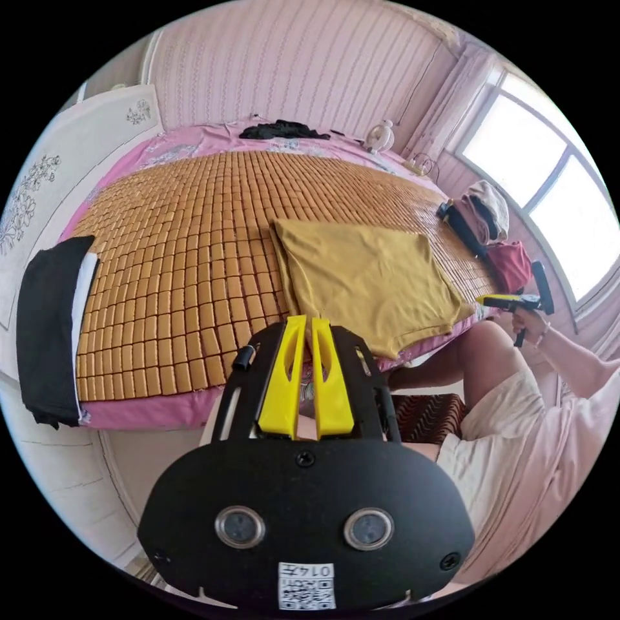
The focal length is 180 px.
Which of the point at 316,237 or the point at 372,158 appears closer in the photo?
the point at 316,237

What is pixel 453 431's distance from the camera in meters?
0.263

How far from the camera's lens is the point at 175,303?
0.246 metres

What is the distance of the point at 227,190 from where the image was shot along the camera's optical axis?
1.285 feet

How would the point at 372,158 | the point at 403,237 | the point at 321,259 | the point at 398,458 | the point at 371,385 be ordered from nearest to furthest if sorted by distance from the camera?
the point at 398,458
the point at 371,385
the point at 321,259
the point at 403,237
the point at 372,158

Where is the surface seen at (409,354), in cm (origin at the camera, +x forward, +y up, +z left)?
(35.1, -7.8, -20.7)

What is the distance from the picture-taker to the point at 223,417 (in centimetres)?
6.1

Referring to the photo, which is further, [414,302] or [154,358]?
[414,302]

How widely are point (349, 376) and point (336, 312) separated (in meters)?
0.230

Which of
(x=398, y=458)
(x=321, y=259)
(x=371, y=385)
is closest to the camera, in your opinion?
(x=398, y=458)

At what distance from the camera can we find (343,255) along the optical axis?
1.235 ft

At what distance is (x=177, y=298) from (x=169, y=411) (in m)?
0.176

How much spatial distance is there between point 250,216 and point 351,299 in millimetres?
293

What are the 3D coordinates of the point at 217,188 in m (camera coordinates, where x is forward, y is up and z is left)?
(0.391, 0.356, 0.262)

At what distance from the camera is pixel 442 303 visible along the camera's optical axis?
40.5 centimetres

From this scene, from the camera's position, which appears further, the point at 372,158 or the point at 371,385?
the point at 372,158

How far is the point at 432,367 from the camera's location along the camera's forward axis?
0.574 m

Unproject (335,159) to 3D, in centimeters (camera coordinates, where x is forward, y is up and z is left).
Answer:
(70.0, 78.6, -11.4)

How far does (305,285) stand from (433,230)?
25.81 inches

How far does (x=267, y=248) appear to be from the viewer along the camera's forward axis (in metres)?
0.332

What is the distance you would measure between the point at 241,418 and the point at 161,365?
242mm

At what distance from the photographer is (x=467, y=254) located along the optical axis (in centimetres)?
62.6

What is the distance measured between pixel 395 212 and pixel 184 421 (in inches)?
32.34
